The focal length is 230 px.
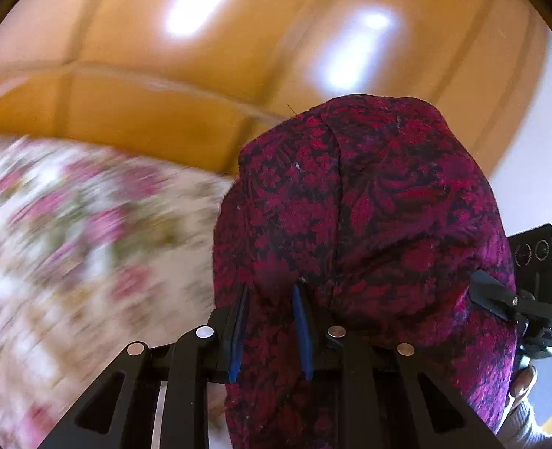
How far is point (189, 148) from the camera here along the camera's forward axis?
412 millimetres

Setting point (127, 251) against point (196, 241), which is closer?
point (127, 251)

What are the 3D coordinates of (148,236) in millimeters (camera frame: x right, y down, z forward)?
(-153, 13, 242)

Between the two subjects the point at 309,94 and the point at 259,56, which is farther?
the point at 309,94

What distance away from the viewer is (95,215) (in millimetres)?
215

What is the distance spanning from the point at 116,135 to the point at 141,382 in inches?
17.88

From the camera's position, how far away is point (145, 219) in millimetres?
256

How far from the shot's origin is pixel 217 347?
7.0 centimetres

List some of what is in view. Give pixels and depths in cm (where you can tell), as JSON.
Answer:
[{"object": "wooden headboard", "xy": [160, 107], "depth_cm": 33.9}, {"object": "flowered bedspread", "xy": [68, 244]}]

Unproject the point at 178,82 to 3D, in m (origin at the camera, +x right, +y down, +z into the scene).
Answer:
(-0.168, -0.252, 0.318)

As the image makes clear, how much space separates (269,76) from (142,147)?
0.278 m

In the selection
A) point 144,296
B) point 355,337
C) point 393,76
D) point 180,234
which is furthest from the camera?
point 393,76

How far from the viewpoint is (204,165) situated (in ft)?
1.463

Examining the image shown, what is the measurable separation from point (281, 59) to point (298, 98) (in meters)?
0.087

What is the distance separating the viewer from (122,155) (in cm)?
33.1

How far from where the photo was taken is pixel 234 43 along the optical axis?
29.5 centimetres

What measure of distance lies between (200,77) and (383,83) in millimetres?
381

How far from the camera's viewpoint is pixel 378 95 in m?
0.416
